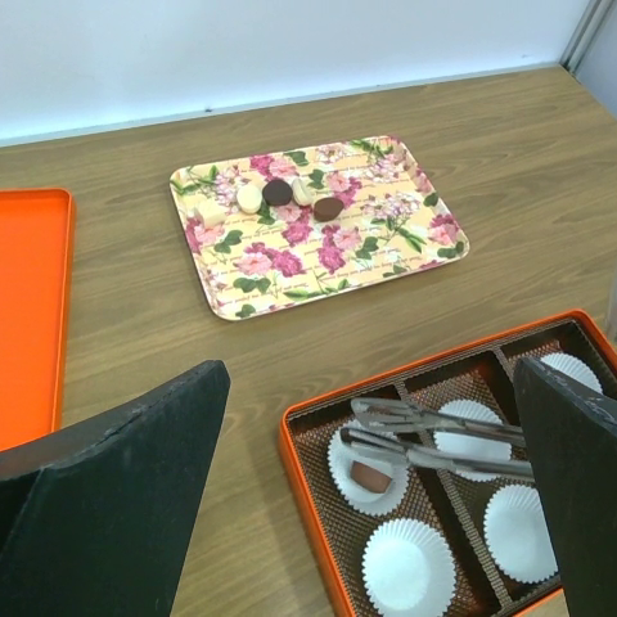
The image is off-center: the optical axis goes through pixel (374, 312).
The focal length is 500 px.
- Could you estimate the x, y, z coordinates of the paper cup relative to the camera? I'd like them in cm, and the axes are x right, y down, z forward.
= (1.4, 14.8, 39.8)
